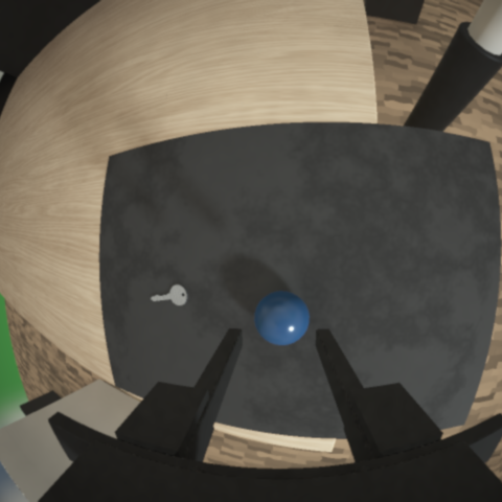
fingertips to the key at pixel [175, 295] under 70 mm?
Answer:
no
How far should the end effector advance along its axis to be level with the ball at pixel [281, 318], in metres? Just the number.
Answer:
0.041
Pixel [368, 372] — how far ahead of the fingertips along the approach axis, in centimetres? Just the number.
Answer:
7.0
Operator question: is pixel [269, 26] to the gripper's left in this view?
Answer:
yes
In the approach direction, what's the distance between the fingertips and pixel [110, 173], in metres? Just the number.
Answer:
0.137
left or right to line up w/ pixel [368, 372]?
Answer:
right
